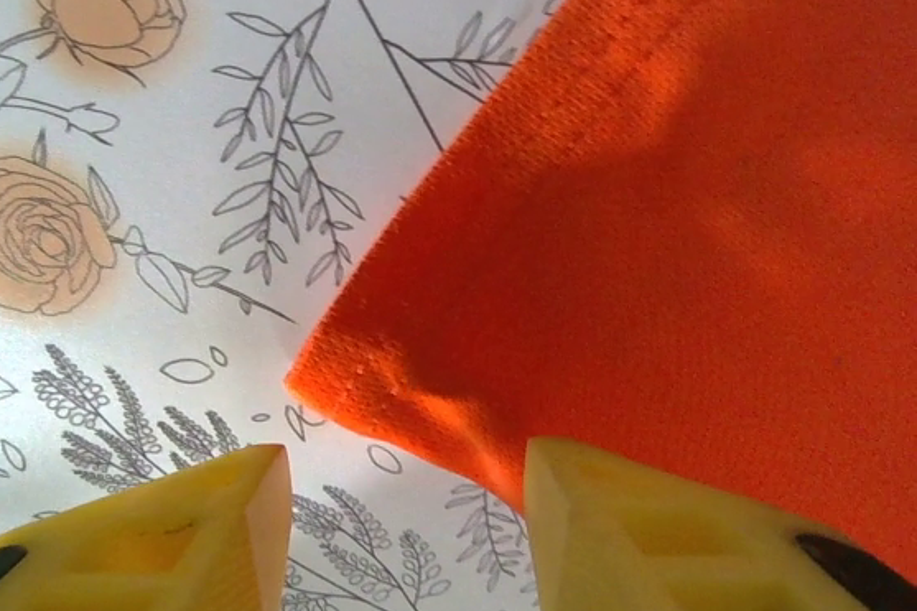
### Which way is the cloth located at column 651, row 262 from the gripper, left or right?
My answer: right.

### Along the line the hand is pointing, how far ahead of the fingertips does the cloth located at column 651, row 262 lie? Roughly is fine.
Something like 1 in.

